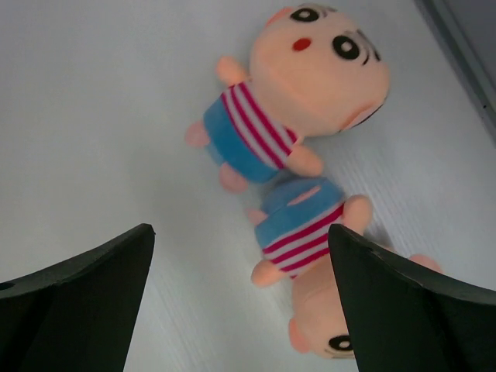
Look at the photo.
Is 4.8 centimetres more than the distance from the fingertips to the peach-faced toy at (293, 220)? No
